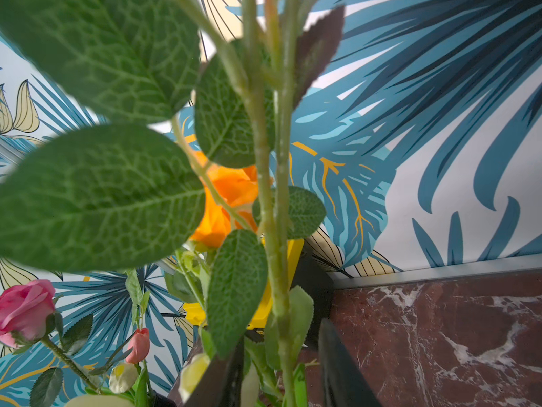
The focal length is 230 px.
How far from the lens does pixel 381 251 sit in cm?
43.0

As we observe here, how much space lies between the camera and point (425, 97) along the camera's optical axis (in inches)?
9.70

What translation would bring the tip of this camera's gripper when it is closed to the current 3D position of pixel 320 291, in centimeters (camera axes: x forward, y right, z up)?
(37.7, 10.0, -12.0)

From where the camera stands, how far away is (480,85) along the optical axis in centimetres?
22.1

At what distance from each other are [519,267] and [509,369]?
0.132 m

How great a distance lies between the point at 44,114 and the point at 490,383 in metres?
0.943

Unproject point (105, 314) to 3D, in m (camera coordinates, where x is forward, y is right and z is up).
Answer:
(0.777, -0.544, -0.341)

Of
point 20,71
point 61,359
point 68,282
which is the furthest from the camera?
point 68,282

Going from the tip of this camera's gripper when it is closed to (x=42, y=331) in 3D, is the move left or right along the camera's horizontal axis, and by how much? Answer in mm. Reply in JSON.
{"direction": "left", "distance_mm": 248}

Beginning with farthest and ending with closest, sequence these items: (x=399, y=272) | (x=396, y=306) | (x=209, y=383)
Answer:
1. (x=399, y=272)
2. (x=396, y=306)
3. (x=209, y=383)

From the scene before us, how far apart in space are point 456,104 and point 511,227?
190 millimetres

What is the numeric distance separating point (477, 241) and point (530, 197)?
0.090 metres

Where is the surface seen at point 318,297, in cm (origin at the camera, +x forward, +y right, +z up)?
(46.3, 9.7, -17.9)

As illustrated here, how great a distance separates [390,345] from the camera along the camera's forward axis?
35.5cm

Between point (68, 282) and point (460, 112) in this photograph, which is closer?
point (460, 112)

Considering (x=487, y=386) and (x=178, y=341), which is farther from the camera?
(x=178, y=341)

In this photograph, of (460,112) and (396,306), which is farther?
(396,306)

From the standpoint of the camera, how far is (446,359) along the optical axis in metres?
0.295

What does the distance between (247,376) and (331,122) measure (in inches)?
11.04

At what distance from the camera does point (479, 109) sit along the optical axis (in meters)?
0.233

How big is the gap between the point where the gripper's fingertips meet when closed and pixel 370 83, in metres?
0.267

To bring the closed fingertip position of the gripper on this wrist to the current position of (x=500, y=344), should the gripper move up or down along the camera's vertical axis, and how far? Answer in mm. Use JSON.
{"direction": "down", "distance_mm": 109}

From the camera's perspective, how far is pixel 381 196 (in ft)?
1.156

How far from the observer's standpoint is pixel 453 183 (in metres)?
0.294

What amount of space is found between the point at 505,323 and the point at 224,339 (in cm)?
38.2

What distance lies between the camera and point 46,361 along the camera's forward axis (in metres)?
0.671

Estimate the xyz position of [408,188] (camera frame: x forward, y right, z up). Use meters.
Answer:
(0.325, 0.201, 0.020)
